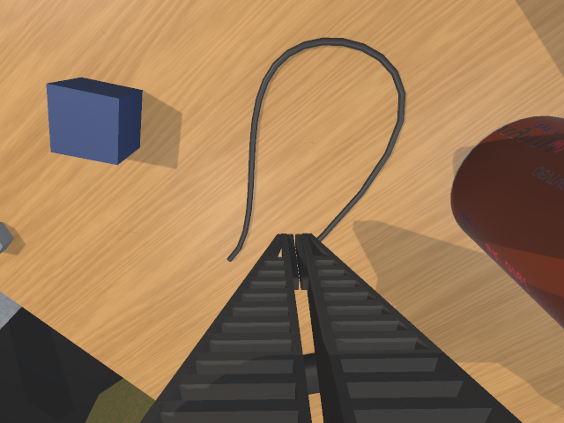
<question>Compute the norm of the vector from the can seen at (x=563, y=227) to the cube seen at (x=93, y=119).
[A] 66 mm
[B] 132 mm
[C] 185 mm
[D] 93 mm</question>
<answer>C</answer>
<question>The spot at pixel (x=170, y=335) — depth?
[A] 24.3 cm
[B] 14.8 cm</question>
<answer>A</answer>
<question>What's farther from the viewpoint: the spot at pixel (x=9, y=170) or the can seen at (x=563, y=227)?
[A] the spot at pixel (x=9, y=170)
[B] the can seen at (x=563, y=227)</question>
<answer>A</answer>
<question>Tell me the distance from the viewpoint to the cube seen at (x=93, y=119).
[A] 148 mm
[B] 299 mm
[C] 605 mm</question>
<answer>A</answer>
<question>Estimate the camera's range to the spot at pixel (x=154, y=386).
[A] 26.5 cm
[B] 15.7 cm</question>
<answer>A</answer>
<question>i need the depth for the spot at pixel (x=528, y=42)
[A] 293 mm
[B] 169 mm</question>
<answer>B</answer>
